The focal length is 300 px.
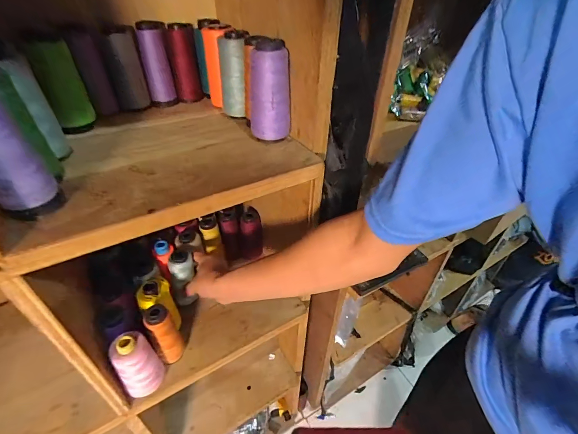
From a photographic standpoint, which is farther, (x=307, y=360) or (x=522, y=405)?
(x=307, y=360)

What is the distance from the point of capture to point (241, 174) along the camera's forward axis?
343 millimetres

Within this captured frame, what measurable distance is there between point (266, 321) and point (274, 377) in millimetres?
327

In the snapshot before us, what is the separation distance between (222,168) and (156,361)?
303mm

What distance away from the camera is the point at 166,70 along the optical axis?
0.485 m

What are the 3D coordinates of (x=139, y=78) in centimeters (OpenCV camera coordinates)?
(-23.2, -21.5, 46.5)

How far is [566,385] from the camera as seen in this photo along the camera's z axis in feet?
1.007

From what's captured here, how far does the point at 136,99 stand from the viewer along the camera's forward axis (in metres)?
0.471

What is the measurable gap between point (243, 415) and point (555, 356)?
64.7cm

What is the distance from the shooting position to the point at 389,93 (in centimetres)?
38.9

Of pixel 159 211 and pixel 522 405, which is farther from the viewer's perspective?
pixel 522 405

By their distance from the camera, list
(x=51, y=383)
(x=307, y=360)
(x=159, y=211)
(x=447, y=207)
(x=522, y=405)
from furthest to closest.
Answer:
(x=307, y=360), (x=51, y=383), (x=522, y=405), (x=159, y=211), (x=447, y=207)

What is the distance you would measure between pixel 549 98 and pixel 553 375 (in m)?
0.307

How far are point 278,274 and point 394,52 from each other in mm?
303

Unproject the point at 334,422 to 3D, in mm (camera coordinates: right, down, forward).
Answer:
(156, 707, 1032)

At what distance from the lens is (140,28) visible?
0.436 meters

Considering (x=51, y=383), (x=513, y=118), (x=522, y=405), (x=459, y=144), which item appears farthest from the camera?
(x=51, y=383)

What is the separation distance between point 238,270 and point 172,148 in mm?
190

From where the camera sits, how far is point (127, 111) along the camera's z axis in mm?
465

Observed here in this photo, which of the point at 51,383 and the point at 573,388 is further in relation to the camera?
the point at 51,383

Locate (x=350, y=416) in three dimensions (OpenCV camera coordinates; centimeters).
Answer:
(21.2, 69.1, 104.1)

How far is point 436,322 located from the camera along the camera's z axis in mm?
1292

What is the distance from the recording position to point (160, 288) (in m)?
0.478
